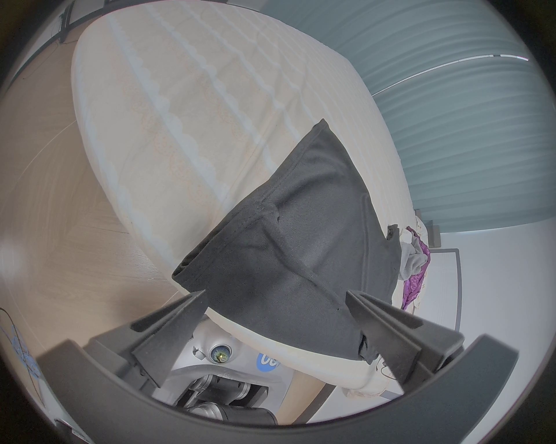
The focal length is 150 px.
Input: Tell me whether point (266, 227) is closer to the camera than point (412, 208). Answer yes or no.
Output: Yes.
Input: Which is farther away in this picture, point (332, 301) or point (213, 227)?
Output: point (332, 301)
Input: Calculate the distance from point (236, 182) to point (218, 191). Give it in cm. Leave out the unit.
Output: 2.2
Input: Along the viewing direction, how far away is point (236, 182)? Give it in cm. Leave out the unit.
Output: 14.8
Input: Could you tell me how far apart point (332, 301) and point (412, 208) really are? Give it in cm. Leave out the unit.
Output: 144.6
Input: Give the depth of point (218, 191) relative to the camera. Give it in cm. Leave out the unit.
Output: 13.6
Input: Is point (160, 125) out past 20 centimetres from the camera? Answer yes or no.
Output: No.
